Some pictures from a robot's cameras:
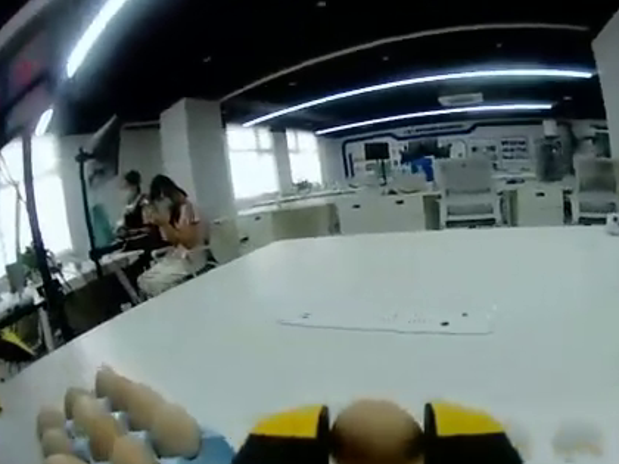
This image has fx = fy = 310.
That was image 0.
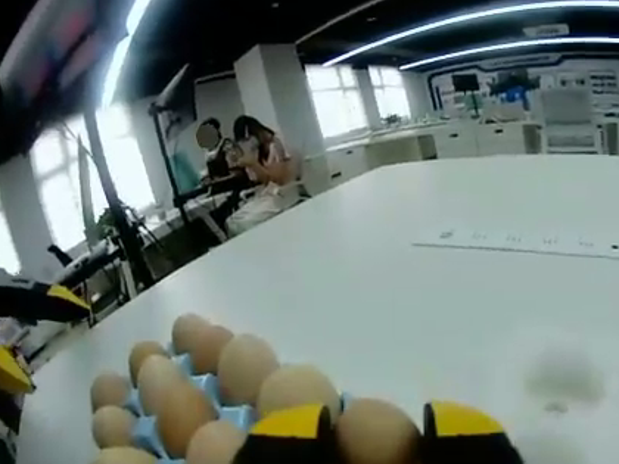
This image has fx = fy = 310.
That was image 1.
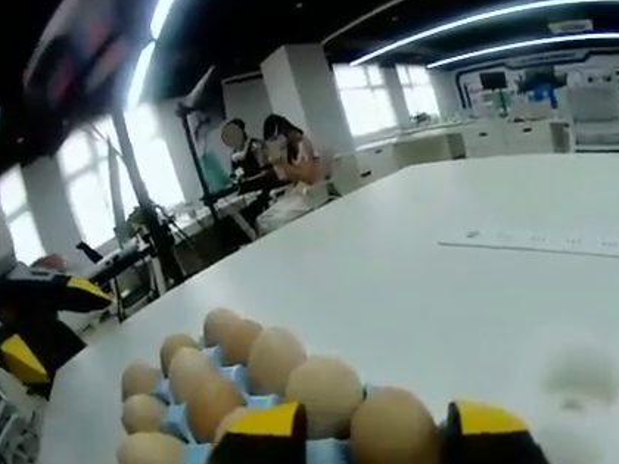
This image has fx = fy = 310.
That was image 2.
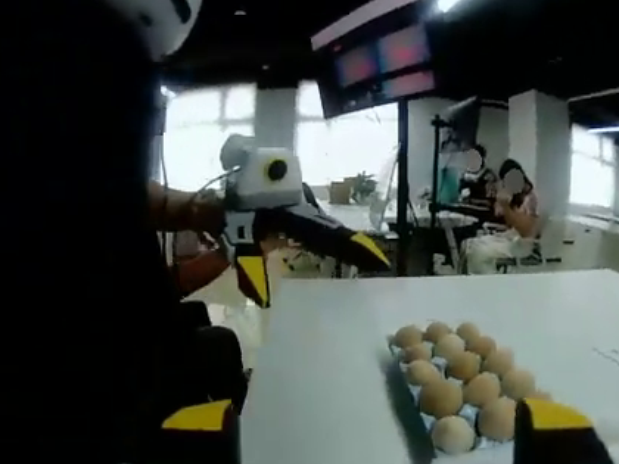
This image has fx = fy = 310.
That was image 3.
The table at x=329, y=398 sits 34 centimetres from the camera.
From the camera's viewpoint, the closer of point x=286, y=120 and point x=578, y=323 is point x=578, y=323.
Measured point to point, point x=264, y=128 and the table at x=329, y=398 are 477 centimetres apart.
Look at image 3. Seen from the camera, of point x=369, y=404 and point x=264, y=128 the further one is point x=264, y=128.
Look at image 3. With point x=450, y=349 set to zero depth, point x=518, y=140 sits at 336 centimetres.
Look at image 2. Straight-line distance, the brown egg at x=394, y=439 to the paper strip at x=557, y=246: 28 centimetres.
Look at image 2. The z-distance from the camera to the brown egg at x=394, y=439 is 9 centimetres.
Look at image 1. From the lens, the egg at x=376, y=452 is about 8 centimetres away.
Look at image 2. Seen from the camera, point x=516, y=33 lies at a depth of 413 centimetres.
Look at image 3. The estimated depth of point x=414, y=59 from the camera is 72 centimetres.
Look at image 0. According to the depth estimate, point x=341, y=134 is 595 centimetres from the camera.
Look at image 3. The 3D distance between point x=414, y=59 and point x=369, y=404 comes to 82 centimetres.
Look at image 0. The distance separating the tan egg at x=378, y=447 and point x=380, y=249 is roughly 71 centimetres.
